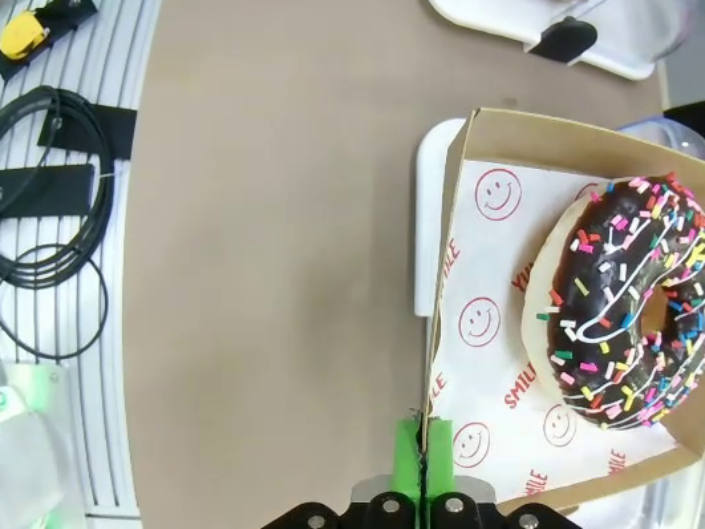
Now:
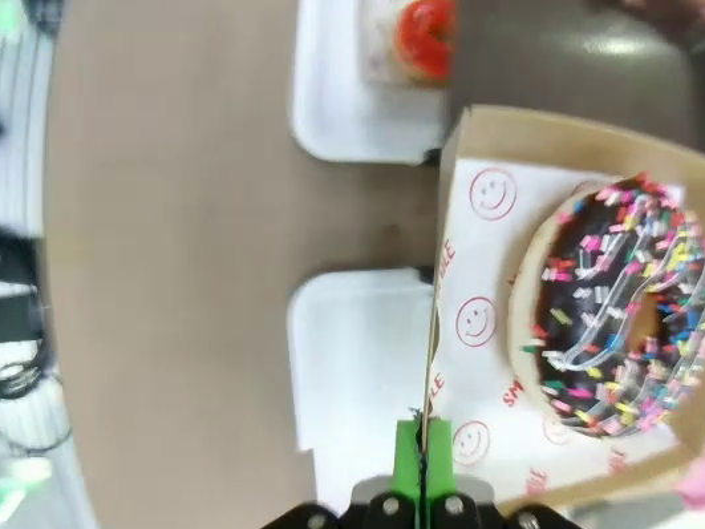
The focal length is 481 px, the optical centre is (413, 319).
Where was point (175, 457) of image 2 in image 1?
[249, 322]
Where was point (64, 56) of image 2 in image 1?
out of view
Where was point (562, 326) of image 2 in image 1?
moved
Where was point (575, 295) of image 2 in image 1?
moved
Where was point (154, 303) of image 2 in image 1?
[260, 129]
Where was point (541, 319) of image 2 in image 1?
moved
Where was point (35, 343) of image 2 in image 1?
[78, 220]
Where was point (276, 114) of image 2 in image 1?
out of view
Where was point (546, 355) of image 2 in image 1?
moved
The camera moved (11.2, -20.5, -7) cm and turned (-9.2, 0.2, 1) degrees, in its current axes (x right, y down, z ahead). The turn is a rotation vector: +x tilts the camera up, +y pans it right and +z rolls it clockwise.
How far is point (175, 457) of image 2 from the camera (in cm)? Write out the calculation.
In image 1: (249, 322)
Lens distortion: too large to triangulate
Estimated depth ≈ 45.6 cm
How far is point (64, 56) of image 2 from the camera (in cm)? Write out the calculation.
In image 1: out of view, so can't triangulate
Estimated depth ≈ 32.9 cm
